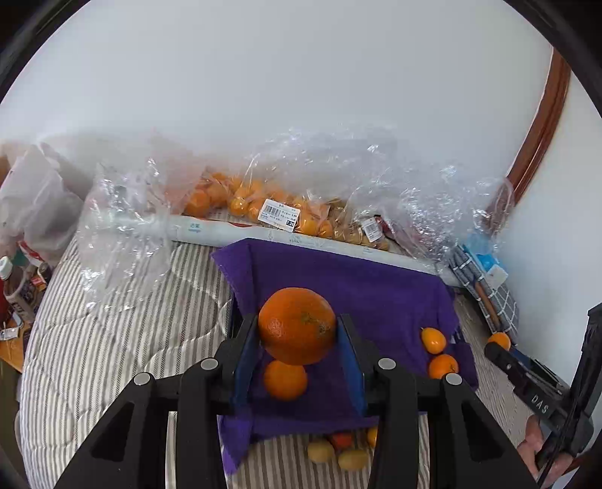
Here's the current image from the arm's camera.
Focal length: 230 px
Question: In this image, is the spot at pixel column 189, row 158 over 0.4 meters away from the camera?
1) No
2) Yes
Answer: 1)

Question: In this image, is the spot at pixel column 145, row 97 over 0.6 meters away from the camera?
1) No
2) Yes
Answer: 1)

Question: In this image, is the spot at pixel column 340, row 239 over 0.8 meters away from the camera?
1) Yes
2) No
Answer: 2)

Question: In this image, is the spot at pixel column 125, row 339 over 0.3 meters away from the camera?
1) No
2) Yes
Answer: 1)

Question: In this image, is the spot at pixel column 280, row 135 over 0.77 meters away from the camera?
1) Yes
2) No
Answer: 2)

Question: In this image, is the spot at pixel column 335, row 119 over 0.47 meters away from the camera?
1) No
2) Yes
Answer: 1)

